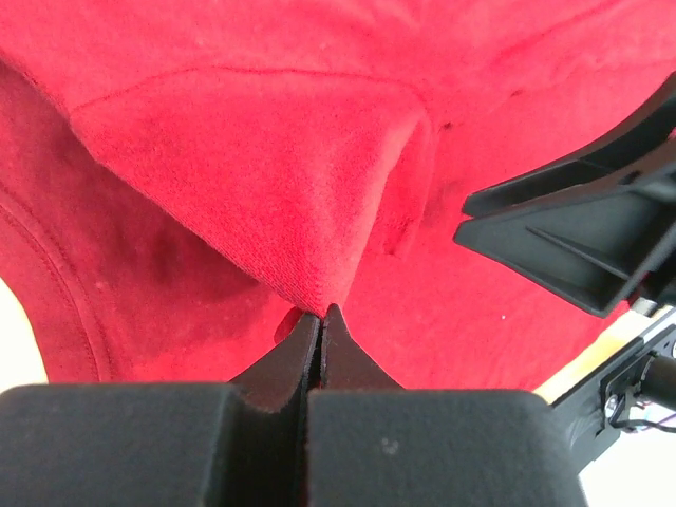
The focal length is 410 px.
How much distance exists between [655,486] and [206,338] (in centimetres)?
79.3

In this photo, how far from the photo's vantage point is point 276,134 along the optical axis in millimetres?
170

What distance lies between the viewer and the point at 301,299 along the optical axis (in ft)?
0.44

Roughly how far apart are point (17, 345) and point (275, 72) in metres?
0.17

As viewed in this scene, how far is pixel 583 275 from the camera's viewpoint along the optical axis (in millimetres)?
202

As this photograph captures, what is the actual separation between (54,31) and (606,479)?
2.395 feet

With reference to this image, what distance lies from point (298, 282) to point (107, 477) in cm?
10.6

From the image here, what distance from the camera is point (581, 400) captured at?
476 millimetres

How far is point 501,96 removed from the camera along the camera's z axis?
29.5 cm

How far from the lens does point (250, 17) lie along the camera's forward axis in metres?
0.20

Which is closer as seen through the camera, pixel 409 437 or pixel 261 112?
pixel 409 437

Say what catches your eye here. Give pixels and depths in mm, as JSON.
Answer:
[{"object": "red cloth", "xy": [306, 243], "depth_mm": 142}]

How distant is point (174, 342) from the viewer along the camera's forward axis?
0.21 metres

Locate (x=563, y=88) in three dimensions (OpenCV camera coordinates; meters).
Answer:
(0.185, -0.142, 0.340)

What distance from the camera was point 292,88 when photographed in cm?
18.7

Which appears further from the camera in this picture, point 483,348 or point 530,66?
point 483,348

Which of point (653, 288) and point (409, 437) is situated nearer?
point (409, 437)

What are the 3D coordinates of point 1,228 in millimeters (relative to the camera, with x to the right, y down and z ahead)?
(-139, -12, 167)
